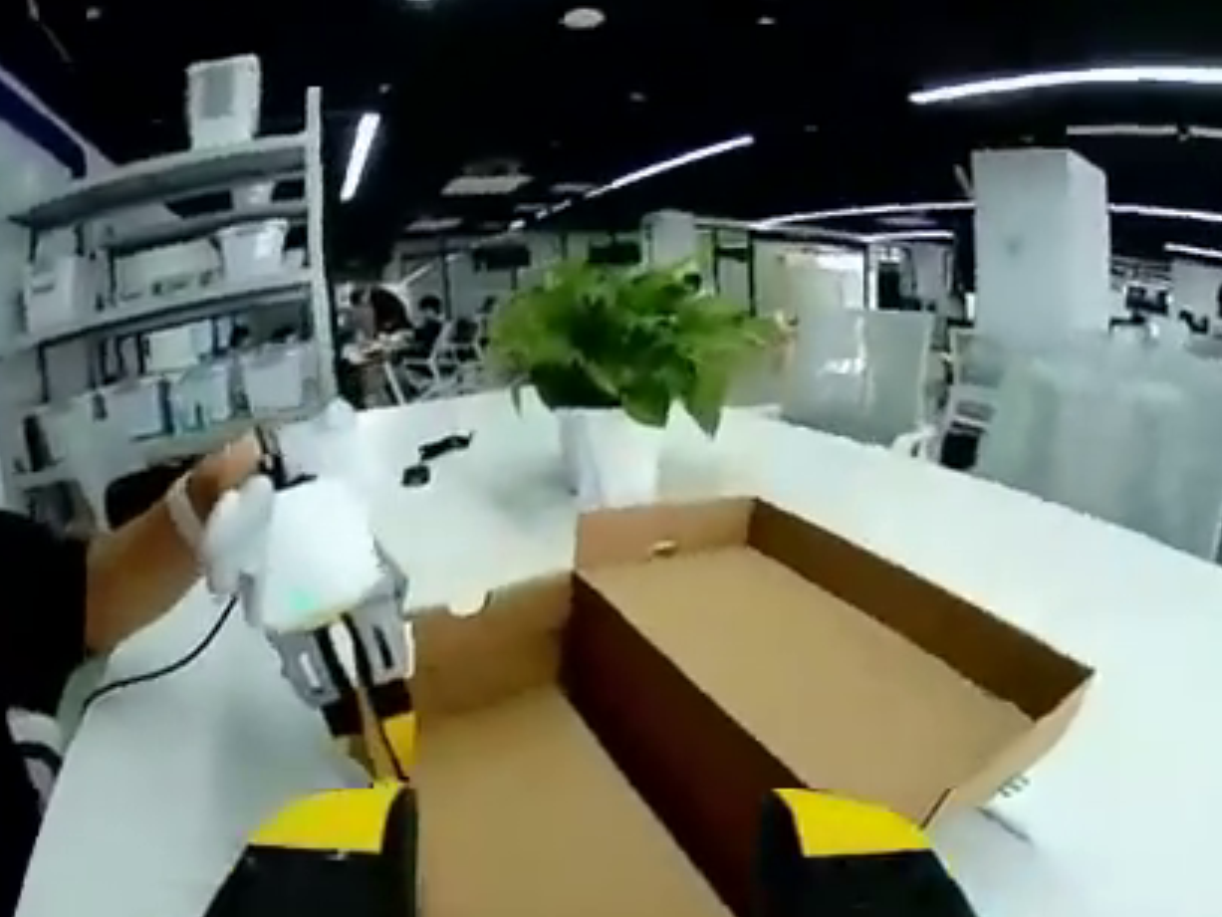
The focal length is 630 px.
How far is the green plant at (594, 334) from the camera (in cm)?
83.1
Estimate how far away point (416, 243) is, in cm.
510.6
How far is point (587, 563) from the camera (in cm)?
43.5
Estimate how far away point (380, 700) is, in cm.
34.9
